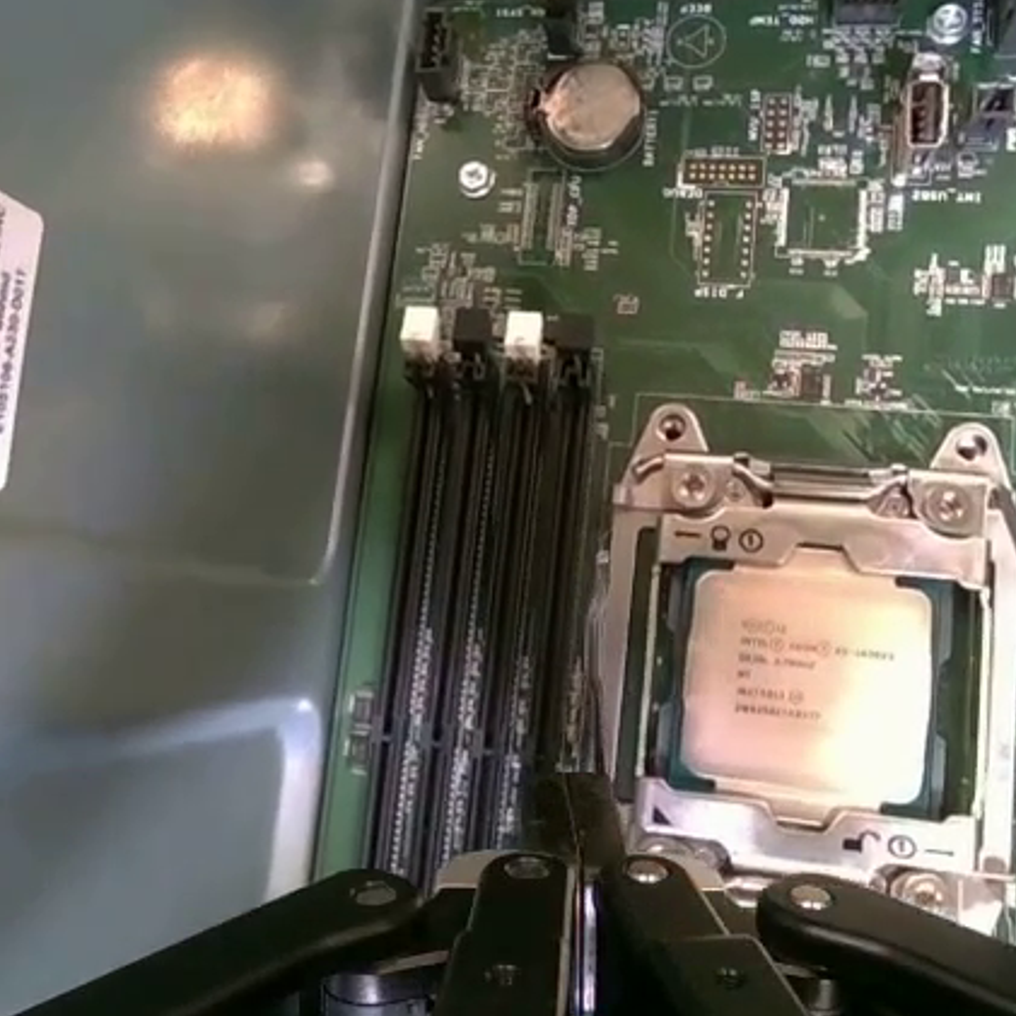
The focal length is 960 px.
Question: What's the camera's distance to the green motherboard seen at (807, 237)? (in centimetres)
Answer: 19.0 cm

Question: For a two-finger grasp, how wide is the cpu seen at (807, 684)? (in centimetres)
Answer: 4.4 cm

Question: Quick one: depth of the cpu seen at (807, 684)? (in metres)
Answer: 0.171 m

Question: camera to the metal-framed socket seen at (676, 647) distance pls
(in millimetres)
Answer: 177 mm

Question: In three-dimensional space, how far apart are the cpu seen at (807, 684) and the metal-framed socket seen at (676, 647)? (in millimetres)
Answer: 24 mm

